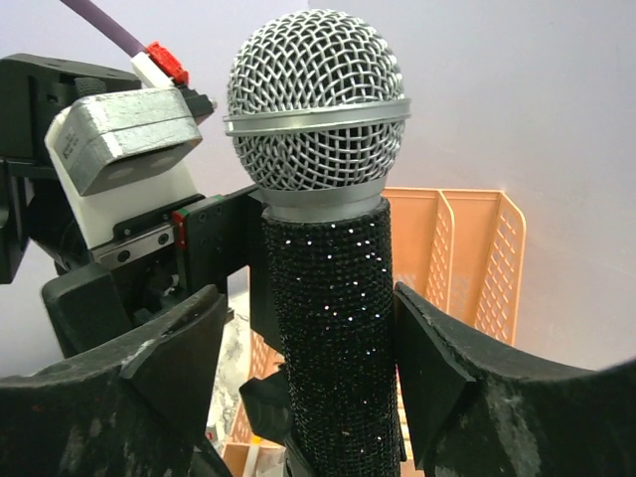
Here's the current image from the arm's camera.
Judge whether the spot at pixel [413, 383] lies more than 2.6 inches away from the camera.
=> yes
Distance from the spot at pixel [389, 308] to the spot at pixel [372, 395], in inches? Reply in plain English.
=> Going straight from the spot at pixel [372, 395] to the spot at pixel [389, 308] covers 1.1 inches.
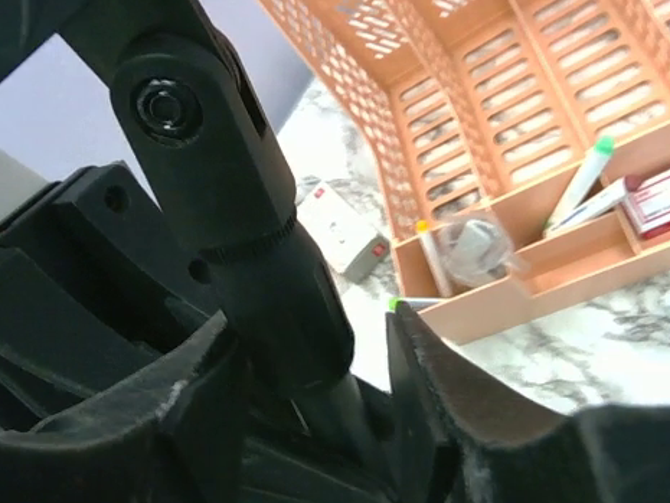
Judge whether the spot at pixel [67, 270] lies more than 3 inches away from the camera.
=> yes
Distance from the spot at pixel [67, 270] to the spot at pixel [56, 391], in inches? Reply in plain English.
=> Going straight from the spot at pixel [56, 391] to the spot at pixel [67, 270] covers 1.3 inches.
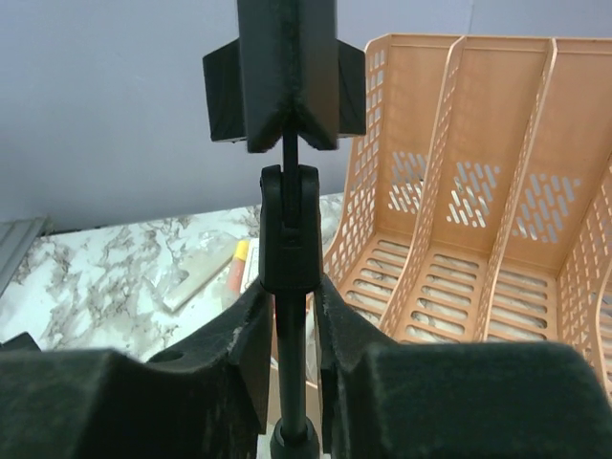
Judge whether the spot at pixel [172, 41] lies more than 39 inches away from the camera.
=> no
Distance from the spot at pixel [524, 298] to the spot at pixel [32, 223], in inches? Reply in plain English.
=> Going straight from the spot at pixel [32, 223] to the spot at pixel [524, 298] covers 29.1 inches.
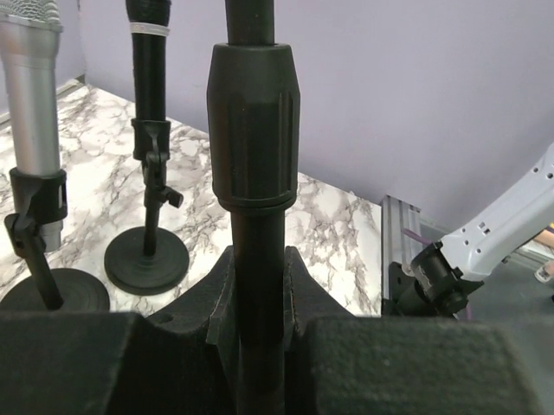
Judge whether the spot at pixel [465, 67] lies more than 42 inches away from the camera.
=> no
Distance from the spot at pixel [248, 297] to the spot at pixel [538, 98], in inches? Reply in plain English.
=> Going straight from the spot at pixel [538, 98] to the spot at pixel [248, 297] covers 28.8 inches.
